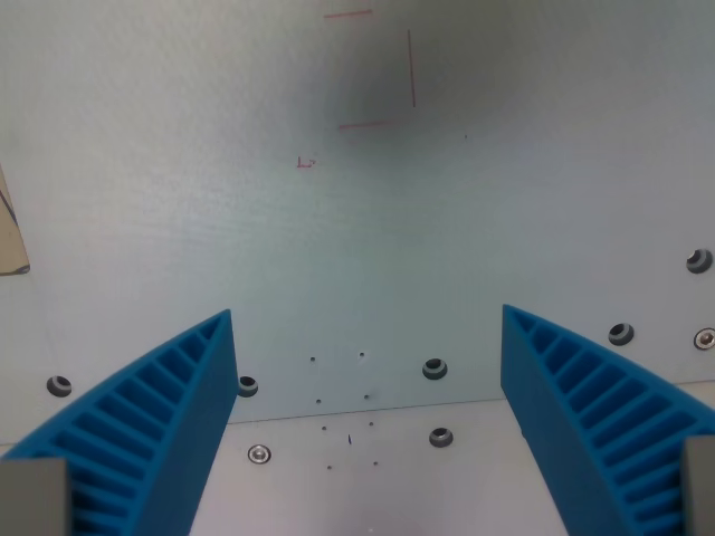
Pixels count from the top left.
distance to pixel (305, 432) minus distance to pixel (44, 77): 11.3cm
measured depth of pixel (259, 190): 44.3cm
the pale grey counter located at (358, 246) camera depth: 46.1cm
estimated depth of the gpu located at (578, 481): Not in frame
